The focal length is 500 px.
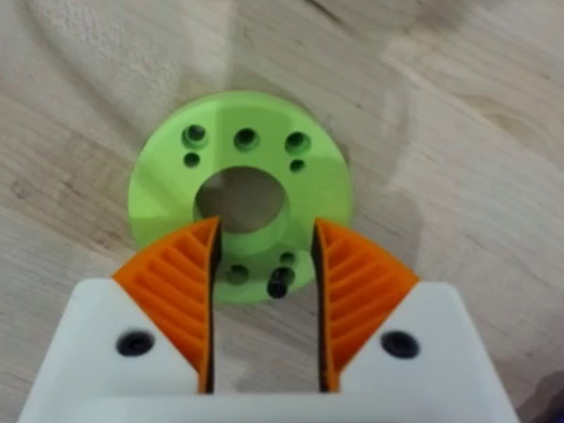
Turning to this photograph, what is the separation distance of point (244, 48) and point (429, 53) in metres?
0.07

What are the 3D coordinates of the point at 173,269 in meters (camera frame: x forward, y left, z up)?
(0.139, 0.030, -0.016)

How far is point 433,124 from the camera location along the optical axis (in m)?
0.20

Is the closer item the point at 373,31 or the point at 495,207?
the point at 373,31

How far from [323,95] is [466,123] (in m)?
0.06

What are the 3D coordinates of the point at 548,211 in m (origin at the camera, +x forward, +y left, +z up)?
(0.227, -0.116, 0.000)

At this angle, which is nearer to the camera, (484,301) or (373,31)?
(373,31)

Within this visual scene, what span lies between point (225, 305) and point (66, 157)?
9.5 centimetres

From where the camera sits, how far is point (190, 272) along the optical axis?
0.14 metres

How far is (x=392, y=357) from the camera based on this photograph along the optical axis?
11.1 centimetres

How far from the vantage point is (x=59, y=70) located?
0.18m

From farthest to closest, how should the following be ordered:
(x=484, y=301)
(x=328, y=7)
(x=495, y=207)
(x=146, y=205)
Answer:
1. (x=484, y=301)
2. (x=495, y=207)
3. (x=146, y=205)
4. (x=328, y=7)

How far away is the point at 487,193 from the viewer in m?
0.22

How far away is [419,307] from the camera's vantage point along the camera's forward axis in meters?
0.12

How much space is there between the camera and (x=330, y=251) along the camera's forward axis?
0.499 feet

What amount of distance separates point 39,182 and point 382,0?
0.15 m

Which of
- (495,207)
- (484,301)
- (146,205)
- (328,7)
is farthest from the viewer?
(484,301)

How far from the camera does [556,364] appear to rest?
0.27 metres

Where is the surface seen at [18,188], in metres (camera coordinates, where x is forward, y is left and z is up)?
(0.199, 0.107, 0.010)

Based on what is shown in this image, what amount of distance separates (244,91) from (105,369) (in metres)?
0.12

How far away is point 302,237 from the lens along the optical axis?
210 millimetres

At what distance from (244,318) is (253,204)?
6.1 cm
